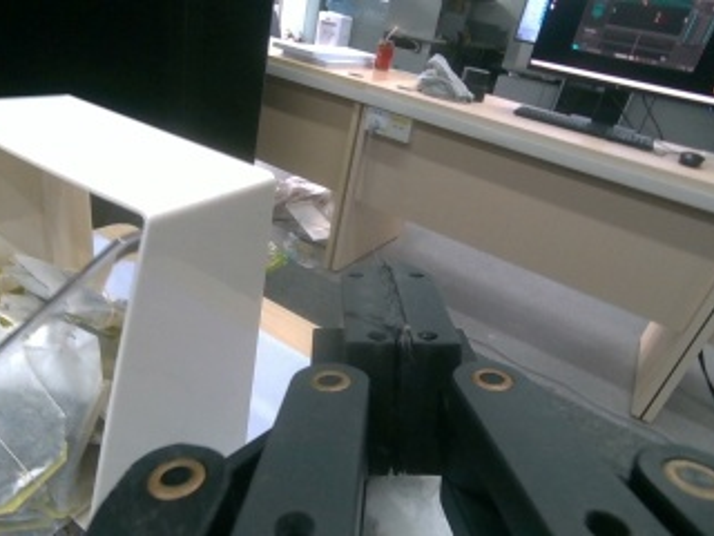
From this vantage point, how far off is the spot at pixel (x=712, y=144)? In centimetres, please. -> 281.6 cm.
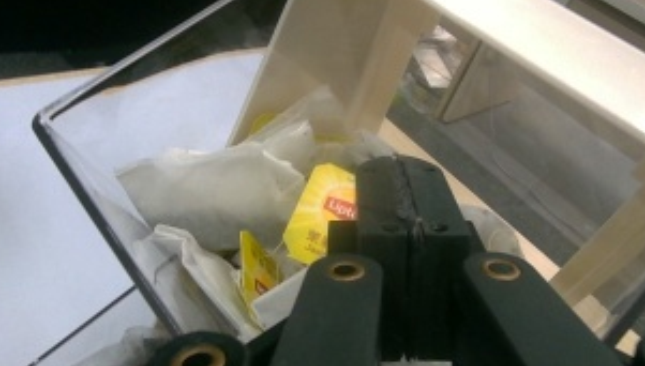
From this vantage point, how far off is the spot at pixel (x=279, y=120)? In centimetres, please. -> 17.5 cm.
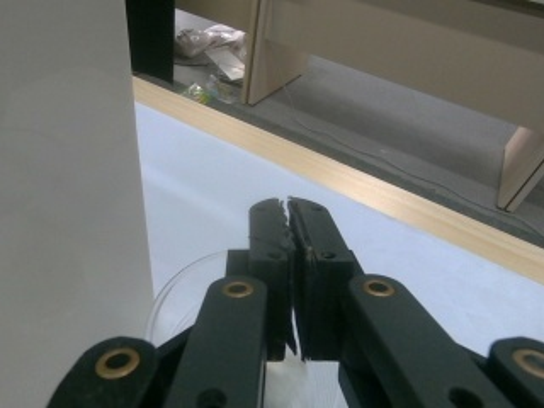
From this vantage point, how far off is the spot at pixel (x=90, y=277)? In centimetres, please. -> 13.4 cm.
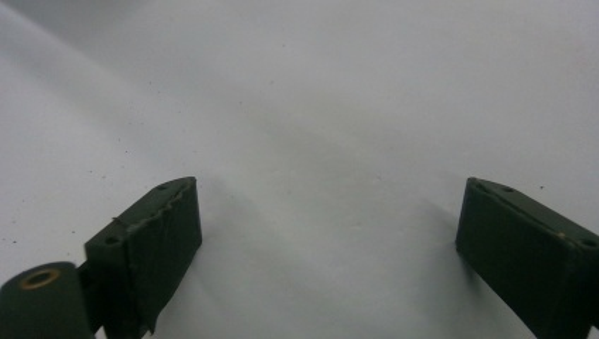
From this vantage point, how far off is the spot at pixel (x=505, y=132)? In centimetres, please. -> 12.4 cm.
